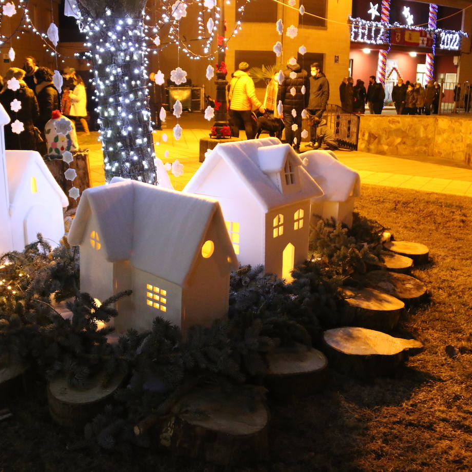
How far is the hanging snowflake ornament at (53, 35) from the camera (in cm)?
569.5
